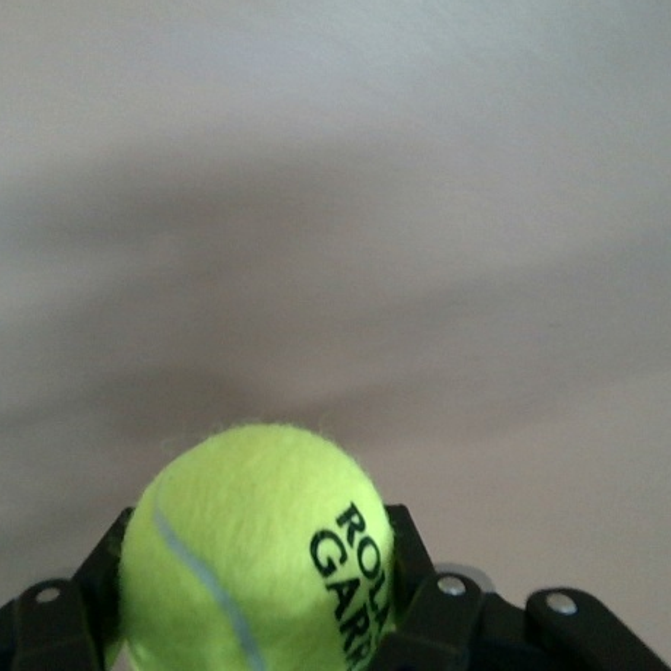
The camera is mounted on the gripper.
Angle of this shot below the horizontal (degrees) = 68°
